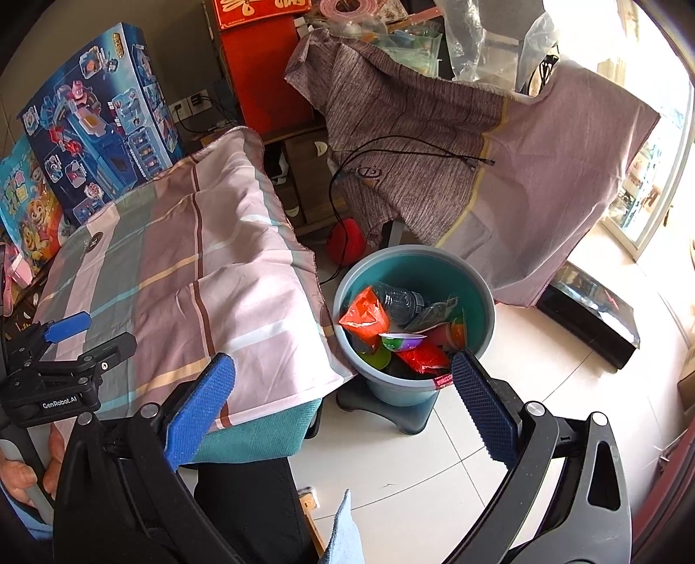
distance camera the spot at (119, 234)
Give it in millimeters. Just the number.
499
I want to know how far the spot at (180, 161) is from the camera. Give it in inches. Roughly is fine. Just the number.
22
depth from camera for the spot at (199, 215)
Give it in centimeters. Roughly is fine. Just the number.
47
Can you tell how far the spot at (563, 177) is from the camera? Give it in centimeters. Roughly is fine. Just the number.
36
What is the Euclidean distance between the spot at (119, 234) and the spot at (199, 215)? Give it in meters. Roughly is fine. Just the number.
0.29
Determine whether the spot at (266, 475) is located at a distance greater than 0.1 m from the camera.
Yes.
